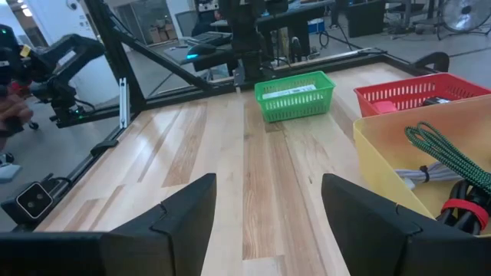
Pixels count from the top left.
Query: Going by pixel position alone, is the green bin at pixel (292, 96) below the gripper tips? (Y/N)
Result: N.
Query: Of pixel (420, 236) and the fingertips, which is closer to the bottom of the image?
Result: Pixel (420, 236).
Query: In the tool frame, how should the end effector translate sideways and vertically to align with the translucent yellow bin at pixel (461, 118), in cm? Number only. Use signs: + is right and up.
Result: (26.4, -3.0)
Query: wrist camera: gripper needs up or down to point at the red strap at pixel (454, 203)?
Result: down
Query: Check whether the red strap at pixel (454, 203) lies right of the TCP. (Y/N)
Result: Y.
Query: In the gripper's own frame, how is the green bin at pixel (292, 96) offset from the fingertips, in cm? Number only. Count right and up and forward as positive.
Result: (7.6, -3.5, 37.7)
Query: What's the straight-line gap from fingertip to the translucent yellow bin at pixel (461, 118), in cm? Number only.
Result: 33.9
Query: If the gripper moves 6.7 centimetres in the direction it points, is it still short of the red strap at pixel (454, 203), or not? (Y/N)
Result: Y.
